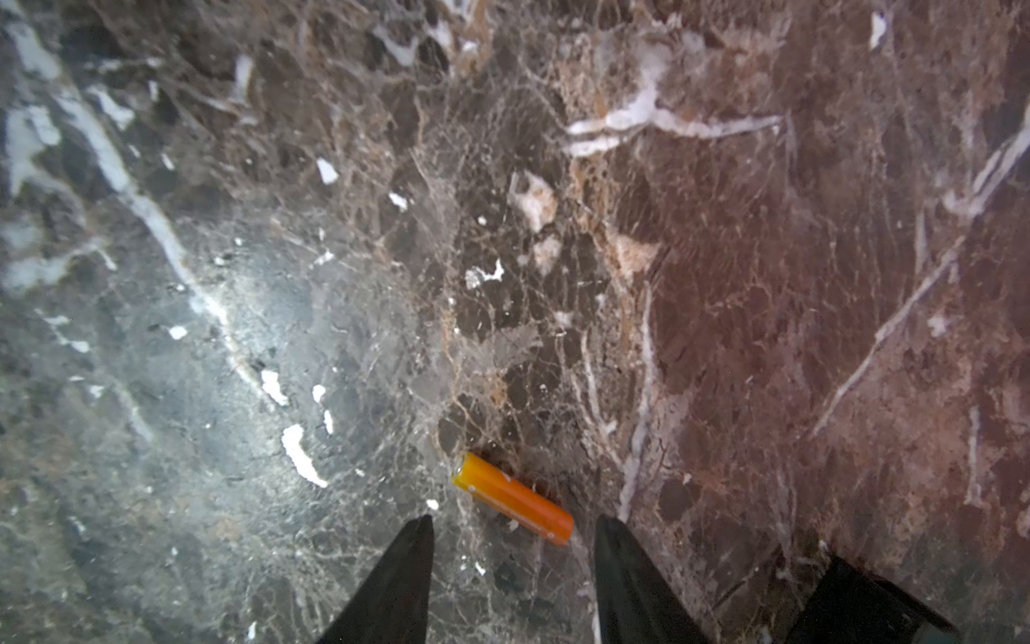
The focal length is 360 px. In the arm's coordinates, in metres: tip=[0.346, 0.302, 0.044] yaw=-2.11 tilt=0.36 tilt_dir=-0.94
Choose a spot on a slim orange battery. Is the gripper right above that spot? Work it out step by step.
Slim orange battery: at (491, 486)
Going straight down, the gripper lands at: (497, 495)
Gap right in the picture ~ -0.002 m
Gap up in the picture ~ 0.003 m
Picture right, in the arm's axes = (cos(yaw), sin(yaw)) = (cos(-2.11), sin(-2.11)) = (-0.513, -0.858)
Picture up, in the arm's axes = (-sin(yaw), cos(yaw)) = (0.858, -0.513)
Move = gap right * picture right + gap up * picture up = -0.002 * (-0.513, -0.858) + 0.003 * (0.858, -0.513) = (0.004, 0.000) m
Target = tip + move = (0.346, 0.302) + (0.004, 0.000) = (0.350, 0.302) m
Length of the move = sqrt(0.004**2 + 0.000**2) = 0.004 m
Lined up (within 0.02 m)? 0.004 < 0.02, so yes
